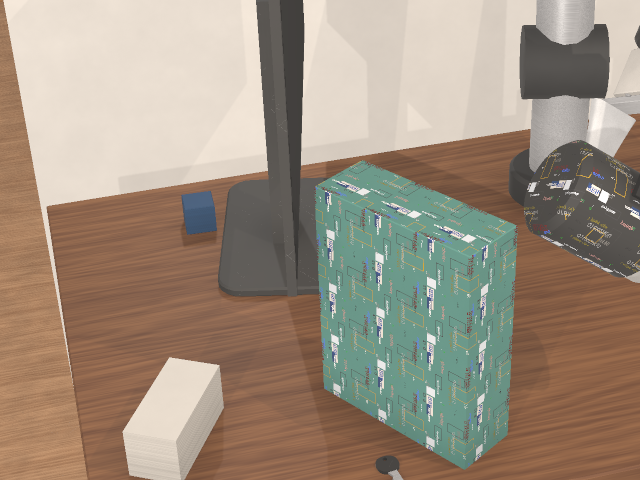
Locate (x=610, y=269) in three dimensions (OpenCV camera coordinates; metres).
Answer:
(0.230, 0.023, 1.039)

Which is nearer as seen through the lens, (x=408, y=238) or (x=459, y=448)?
(x=408, y=238)

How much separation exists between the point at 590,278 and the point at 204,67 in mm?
622

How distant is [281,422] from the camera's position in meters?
1.15

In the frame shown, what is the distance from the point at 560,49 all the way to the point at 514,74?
479 millimetres

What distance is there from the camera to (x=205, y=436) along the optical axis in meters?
1.13

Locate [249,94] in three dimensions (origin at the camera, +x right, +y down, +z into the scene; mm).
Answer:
(-93, -192, 1727)

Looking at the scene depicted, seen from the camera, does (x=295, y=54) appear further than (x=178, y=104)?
No

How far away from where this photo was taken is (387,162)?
60.25 inches

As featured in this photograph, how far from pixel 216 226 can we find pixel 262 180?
10.1 cm

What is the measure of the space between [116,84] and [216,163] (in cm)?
18.1

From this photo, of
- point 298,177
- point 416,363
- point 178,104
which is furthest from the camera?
point 178,104

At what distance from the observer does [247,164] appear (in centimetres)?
178.1

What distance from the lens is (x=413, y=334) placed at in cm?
105.9

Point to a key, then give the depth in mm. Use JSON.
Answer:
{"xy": [389, 466], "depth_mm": 1090}

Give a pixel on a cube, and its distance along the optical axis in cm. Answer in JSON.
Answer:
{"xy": [199, 212], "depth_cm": 140.2}

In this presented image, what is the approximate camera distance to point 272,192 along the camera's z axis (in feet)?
4.40

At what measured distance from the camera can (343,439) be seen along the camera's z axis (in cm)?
112.6

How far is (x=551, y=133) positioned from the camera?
138.7cm
